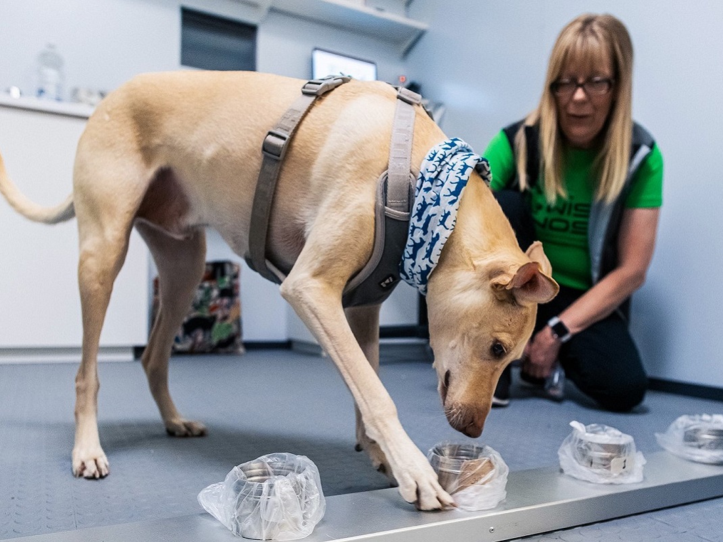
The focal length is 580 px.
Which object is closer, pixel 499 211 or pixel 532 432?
pixel 499 211

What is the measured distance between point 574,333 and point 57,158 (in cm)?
232

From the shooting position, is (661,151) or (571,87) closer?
(571,87)

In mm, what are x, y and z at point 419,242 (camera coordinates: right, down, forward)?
(97, -47, 958)

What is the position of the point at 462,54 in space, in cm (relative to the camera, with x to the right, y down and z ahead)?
(63, -136, 363)

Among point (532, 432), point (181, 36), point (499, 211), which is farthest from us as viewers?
point (181, 36)

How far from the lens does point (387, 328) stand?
3080 mm

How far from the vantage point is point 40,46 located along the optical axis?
306 centimetres

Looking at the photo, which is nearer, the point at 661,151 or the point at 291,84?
the point at 291,84

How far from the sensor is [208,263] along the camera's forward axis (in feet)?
10.7

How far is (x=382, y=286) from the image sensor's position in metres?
1.08

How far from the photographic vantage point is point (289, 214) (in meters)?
1.10

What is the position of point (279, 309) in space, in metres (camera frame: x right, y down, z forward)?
(-0.51, 0.24, 3.64)

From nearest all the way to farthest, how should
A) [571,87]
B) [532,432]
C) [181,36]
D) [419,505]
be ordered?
[419,505]
[532,432]
[571,87]
[181,36]

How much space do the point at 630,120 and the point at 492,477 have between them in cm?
146

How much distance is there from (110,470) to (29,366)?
5.42 feet

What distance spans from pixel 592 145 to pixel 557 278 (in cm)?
49

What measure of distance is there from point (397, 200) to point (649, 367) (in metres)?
1.87

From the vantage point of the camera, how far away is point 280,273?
1.18m

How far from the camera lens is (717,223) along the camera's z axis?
2.14 m

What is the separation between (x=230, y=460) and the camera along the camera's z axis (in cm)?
121

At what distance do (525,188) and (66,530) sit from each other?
1687mm

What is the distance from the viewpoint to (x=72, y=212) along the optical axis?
1.42 metres
